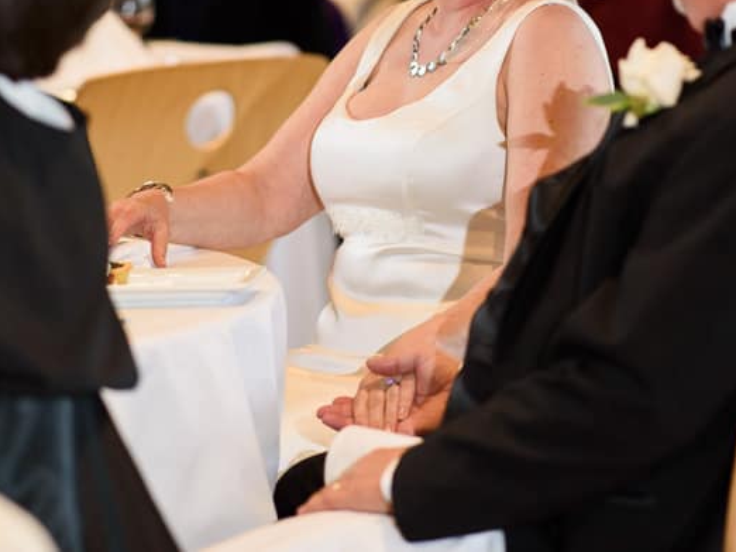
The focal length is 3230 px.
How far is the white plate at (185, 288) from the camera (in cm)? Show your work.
Edge pixels: (111, 290), (255, 284)
Physical size ≈ 17.7 cm
Apparent size = √((255 - 111)² + (290 - 284)²) = 144 px
Distance = focal length × physical size / apparent size = 3230 × 17.7 / 144 = 397.0 cm
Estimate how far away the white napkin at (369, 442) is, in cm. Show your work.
Edge pixels: (325, 482), (420, 439)
Physical size ≈ 11.8 cm
Apparent size = √((420 - 325)² + (482 - 439)²) = 104 px
Distance = focal length × physical size / apparent size = 3230 × 11.8 / 104 = 366.5 cm
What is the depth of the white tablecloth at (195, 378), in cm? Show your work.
Edge pixels: (204, 251), (184, 551)
Physical size ≈ 34.9 cm
Apparent size = √((204 - 184)² + (551 - 251)²) = 301 px
Distance = focal length × physical size / apparent size = 3230 × 34.9 / 301 = 374.5 cm
